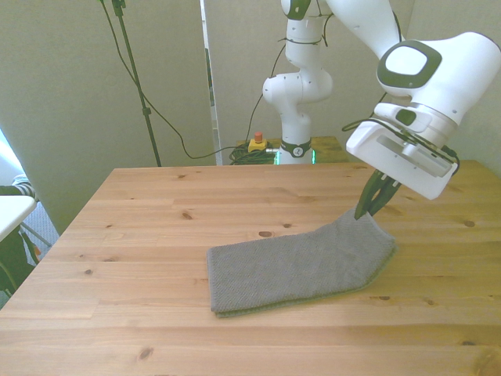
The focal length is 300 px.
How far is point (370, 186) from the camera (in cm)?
56.4
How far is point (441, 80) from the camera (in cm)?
48.7
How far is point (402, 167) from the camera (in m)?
0.537
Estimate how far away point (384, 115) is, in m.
0.508
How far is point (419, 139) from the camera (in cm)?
51.1
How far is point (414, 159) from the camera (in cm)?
53.6
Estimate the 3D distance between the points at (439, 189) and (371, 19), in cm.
38.2
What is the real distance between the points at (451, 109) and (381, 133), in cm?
10.8
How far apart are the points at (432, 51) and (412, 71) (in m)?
0.041
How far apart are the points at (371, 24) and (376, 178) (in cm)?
35.1
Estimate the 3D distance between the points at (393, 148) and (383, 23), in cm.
31.3
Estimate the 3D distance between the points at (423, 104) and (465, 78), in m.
0.064
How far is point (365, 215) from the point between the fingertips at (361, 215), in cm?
1.1
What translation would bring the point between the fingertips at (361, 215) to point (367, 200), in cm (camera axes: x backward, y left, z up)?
2.2, -0.4, 2.8
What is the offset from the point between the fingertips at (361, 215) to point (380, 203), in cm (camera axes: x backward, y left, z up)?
1.9, -2.8, 2.4
